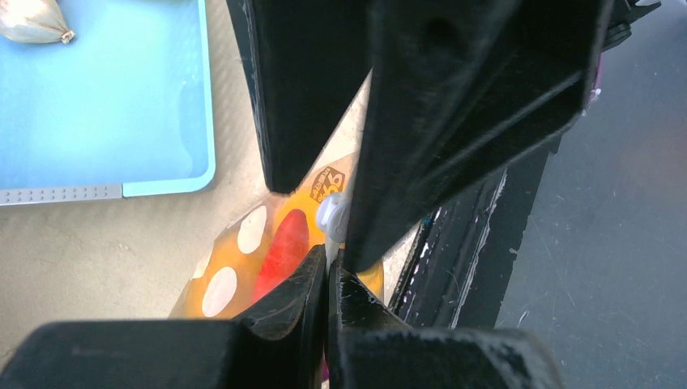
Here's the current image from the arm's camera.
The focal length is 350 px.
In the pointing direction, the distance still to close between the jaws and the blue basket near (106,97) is 21.3 centimeters.
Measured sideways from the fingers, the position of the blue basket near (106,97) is 22.6 centimeters to the left.
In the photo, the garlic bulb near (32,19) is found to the left of the gripper.
